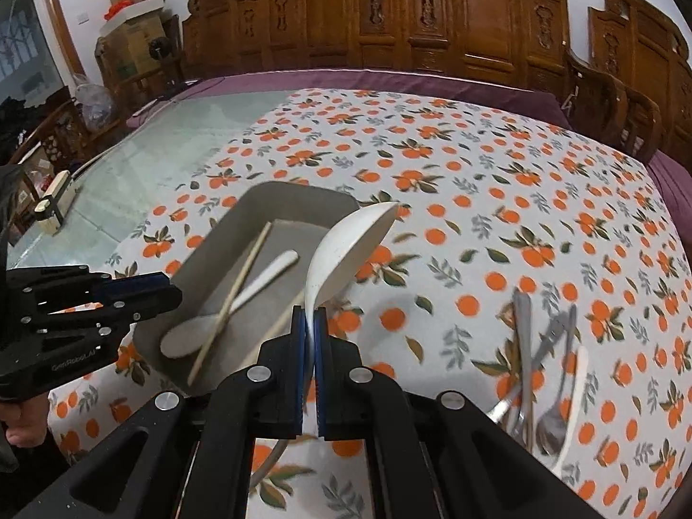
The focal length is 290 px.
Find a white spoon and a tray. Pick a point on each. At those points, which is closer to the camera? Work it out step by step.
White spoon: pixel (190, 334), depth ≈ 23.1 cm
Tray: pixel (301, 212), depth ≈ 30.6 cm
Compare the depths: 23.1 < 30.6
Answer: white spoon
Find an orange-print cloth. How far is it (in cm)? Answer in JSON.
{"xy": [507, 201], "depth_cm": 28.8}
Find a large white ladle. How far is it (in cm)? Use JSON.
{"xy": [356, 235], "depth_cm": 12.7}
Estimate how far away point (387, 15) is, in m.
0.907
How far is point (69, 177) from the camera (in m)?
0.536
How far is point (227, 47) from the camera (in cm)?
136.7
